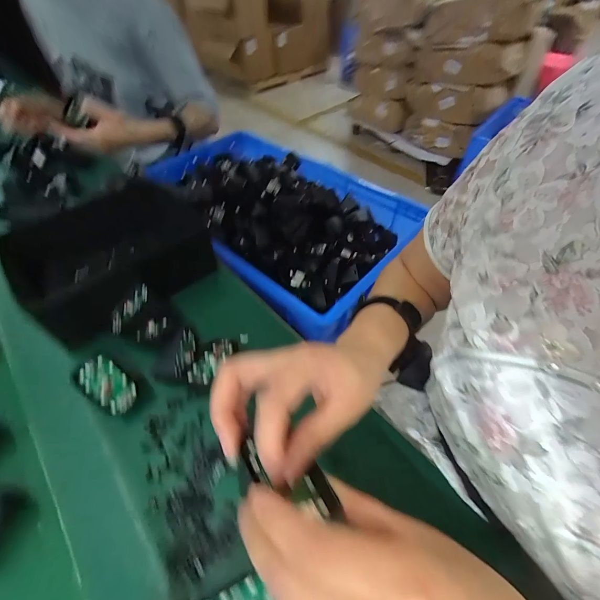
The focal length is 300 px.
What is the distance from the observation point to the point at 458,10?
3.522ft

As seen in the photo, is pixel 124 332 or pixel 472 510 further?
pixel 124 332

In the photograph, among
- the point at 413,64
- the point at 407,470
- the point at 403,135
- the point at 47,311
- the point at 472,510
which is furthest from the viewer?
the point at 403,135

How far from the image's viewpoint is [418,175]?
1912 mm

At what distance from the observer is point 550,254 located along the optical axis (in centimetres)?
17.2

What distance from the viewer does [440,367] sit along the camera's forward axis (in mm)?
230

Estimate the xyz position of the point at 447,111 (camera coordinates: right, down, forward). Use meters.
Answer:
(0.710, -0.910, 1.432)

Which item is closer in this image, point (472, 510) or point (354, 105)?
point (472, 510)

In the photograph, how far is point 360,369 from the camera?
21.3 cm

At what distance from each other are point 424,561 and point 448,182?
1.855m

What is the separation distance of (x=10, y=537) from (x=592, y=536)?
0.436 m

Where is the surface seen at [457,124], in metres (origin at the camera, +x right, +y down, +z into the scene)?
(0.772, -0.865, 1.459)

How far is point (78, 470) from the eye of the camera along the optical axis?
0.306m

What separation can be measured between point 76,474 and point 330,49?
111.84 inches

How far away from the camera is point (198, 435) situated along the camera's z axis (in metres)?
0.324

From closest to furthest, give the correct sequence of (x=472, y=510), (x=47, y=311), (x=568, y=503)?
(x=568, y=503), (x=472, y=510), (x=47, y=311)

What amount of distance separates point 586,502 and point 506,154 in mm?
208

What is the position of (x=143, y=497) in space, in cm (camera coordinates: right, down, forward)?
(-15.1, 19.0, 28.5)

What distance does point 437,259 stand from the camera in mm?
275

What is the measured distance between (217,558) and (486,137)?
171.4 cm

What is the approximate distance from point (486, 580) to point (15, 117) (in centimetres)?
99.6

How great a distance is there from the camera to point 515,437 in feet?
0.571

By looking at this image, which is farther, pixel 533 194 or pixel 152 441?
pixel 152 441
